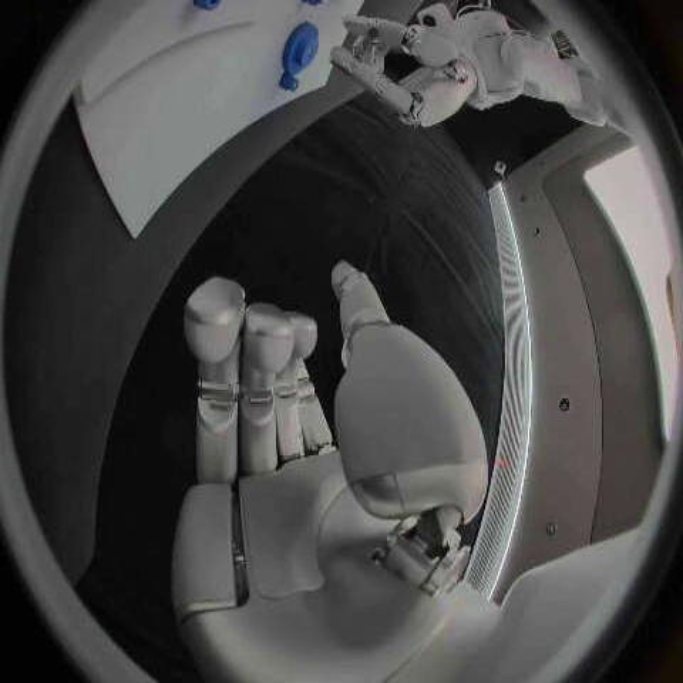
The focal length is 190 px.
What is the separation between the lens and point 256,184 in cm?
58.0

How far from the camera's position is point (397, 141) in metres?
1.026

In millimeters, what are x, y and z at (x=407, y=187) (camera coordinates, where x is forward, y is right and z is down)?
(954, 424, -733)

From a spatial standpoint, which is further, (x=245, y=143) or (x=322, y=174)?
(x=322, y=174)

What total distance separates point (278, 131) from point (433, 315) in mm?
846

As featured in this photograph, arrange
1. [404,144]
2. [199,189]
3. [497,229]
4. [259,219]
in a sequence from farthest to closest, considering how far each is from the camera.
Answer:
[497,229]
[404,144]
[259,219]
[199,189]

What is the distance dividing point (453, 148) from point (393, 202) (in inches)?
66.80

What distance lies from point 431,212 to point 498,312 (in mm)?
858

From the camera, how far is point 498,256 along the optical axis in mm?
1425

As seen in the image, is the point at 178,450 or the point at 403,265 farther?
the point at 403,265

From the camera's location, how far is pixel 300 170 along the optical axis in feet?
2.211

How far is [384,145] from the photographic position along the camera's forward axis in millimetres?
949

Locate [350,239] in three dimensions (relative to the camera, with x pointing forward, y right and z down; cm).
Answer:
(72.1, 5.8, -32.3)

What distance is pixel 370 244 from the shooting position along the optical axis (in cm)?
75.9

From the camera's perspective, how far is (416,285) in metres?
0.832

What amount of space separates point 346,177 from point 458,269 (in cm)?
80.4

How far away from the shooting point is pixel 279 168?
0.633 meters
